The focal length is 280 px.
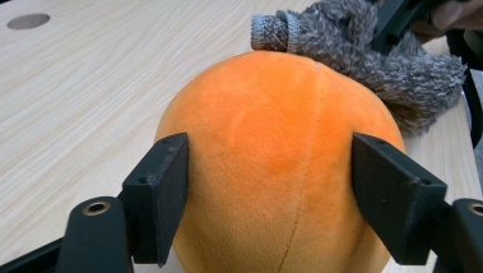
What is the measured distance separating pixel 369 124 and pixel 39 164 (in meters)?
0.23

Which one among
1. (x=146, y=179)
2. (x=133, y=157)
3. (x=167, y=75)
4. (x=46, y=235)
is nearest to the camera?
(x=146, y=179)

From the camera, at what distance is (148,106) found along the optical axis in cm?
25.1

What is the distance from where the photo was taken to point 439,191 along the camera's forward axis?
64mm

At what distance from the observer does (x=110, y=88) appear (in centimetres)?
26.9

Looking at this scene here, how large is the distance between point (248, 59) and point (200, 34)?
261 millimetres

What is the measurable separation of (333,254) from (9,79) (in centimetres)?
33.7

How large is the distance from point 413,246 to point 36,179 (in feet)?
0.75

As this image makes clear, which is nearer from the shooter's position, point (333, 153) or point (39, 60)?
point (333, 153)

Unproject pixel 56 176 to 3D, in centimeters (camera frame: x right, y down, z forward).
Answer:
(-13.2, 2.9, 19.8)

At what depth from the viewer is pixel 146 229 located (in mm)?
67

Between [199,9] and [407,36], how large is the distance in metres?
0.31

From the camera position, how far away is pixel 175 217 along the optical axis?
0.08 meters

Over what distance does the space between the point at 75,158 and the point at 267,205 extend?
0.600 ft

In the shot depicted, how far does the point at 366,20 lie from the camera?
0.14m

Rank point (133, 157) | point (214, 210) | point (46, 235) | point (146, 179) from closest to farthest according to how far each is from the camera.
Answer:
point (146, 179) → point (214, 210) → point (46, 235) → point (133, 157)

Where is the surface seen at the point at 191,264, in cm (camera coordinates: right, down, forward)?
(-1.7, 4.4, 9.5)

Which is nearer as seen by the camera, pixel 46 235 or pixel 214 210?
pixel 214 210

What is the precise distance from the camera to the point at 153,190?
0.06 meters

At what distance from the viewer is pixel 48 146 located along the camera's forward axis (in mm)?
218

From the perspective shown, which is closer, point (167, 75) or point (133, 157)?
point (133, 157)

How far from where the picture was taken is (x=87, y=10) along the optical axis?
0.39 m

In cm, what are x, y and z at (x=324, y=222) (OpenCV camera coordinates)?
(2.5, 2.6, 8.4)
